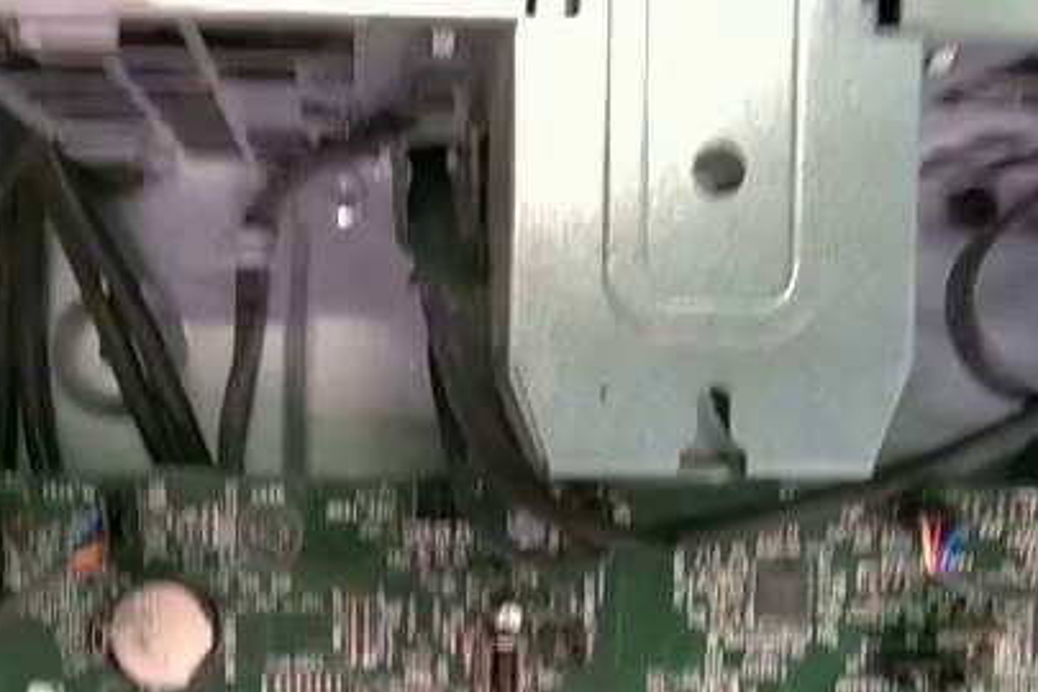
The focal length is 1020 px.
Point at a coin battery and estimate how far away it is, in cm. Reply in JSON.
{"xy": [165, 634], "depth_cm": 19.4}
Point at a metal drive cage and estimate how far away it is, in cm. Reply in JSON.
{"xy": [711, 201], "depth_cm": 11.8}
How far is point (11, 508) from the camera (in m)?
0.20
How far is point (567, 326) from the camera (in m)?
0.12
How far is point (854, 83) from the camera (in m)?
0.12
